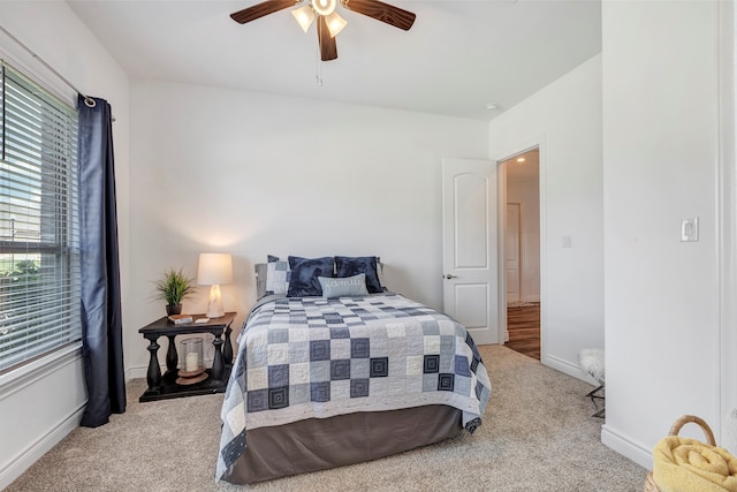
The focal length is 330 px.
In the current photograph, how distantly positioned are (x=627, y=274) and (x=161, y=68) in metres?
3.85

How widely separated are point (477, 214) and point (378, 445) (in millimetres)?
2810

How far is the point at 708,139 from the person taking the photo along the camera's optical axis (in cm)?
147

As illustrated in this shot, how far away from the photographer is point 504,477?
5.40 feet

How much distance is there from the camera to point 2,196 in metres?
1.68

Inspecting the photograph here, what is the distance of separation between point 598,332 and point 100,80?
4497mm

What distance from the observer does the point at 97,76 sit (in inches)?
99.2

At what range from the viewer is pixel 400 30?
2.41 metres

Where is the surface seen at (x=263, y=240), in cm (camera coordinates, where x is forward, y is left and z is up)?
(338, 108, 6)

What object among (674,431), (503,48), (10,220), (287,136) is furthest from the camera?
(287,136)

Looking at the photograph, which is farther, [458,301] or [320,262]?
[458,301]

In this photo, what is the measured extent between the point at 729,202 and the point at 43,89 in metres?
3.57

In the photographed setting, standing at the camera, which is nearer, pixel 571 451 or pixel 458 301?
pixel 571 451

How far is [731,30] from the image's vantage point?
1.36 m

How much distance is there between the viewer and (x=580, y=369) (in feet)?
8.63

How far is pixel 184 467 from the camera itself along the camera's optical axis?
174 centimetres

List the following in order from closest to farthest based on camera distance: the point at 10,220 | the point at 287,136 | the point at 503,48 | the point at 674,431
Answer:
the point at 674,431, the point at 10,220, the point at 503,48, the point at 287,136

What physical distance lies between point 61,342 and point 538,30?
387cm

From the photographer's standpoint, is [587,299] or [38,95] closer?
[38,95]

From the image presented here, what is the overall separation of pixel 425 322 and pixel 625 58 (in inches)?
72.2

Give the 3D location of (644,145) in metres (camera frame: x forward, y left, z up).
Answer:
(1.74, -1.45, 0.53)

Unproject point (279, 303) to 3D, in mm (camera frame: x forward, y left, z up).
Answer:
(2557, 689, -445)

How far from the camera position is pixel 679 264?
1.58 metres
